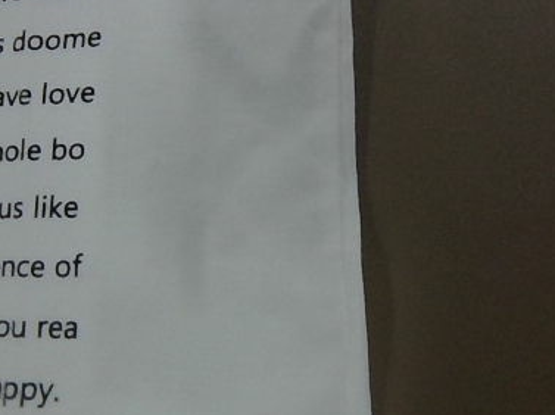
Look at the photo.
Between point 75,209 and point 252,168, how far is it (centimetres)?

7.1 centimetres

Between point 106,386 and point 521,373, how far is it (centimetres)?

14.4 centimetres

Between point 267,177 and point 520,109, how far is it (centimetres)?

9.1 centimetres

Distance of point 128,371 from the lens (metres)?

0.249 metres

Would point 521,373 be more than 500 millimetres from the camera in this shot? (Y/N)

N

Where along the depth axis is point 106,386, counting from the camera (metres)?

0.251 metres

